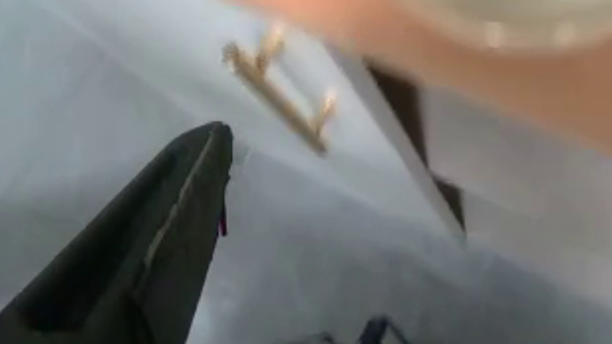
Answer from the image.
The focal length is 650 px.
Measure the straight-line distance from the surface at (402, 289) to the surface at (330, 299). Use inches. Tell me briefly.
About 4.6 inches, straight-line.
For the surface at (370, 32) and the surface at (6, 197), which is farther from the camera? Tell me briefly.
Probably the surface at (6, 197).
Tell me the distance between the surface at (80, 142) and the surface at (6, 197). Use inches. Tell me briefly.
I get 3.7 inches.
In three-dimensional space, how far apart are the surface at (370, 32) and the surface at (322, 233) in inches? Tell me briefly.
About 32.3 inches.
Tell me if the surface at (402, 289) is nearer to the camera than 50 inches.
yes
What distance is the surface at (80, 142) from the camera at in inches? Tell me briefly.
Estimated at 32.2 inches.
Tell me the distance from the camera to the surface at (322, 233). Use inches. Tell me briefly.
41.4 inches, roughly.
